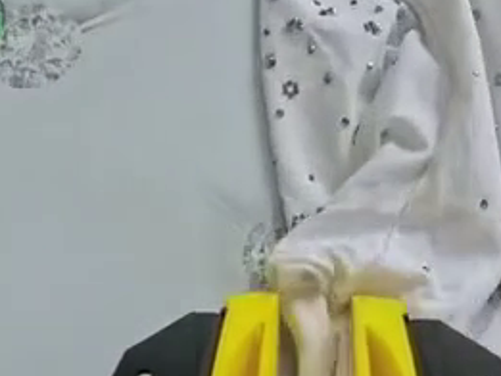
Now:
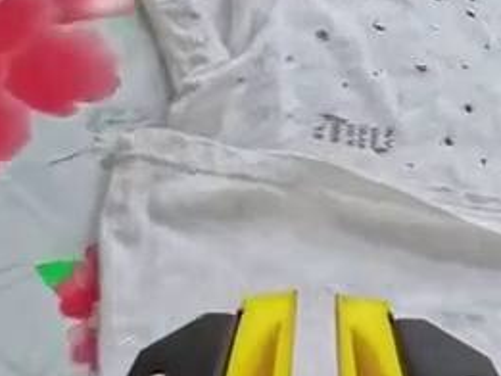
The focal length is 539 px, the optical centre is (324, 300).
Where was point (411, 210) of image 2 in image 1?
out of view
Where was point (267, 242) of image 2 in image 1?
out of view
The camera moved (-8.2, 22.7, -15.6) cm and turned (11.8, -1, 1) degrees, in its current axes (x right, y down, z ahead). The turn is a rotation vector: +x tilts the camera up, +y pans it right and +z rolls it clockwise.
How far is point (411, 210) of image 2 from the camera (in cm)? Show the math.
Match in image 1: out of view, so can't triangulate
Depth ≈ 29.8 cm
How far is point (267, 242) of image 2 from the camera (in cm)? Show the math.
Match in image 1: out of view, so can't triangulate
Depth ≈ 26.5 cm
